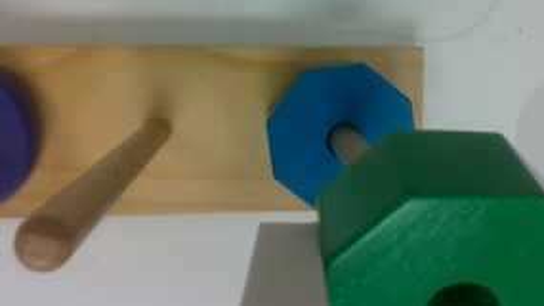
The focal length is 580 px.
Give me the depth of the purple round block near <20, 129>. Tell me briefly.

The purple round block near <20, 129> sits about 0.276 m away.

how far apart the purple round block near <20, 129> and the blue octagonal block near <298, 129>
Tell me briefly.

Close to 0.130 m.

